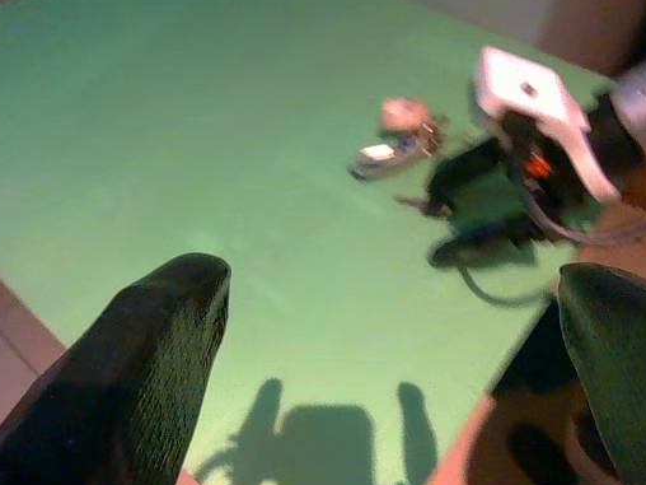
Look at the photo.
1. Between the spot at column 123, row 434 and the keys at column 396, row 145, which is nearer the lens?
the spot at column 123, row 434
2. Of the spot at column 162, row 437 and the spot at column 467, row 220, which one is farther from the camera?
the spot at column 467, row 220
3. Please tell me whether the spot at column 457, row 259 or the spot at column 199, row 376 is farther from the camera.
the spot at column 457, row 259
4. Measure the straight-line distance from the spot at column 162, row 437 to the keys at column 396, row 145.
35.7 centimetres
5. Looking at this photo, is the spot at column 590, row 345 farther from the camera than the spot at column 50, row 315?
no
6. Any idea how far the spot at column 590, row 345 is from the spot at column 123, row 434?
7.5 centimetres
